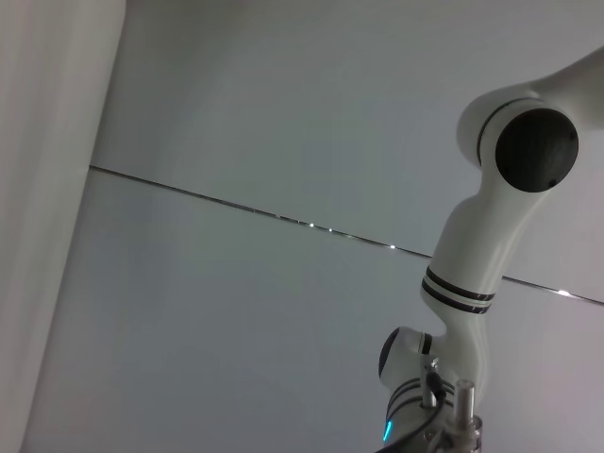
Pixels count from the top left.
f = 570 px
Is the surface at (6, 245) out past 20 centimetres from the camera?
Yep
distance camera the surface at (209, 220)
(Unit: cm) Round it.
Around 74 centimetres
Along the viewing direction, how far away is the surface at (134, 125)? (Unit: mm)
Around 700 millimetres
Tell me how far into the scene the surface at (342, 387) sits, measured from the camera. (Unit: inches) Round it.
Around 32 inches
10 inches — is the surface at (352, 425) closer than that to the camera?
Nope
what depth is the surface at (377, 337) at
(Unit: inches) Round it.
Around 31 inches
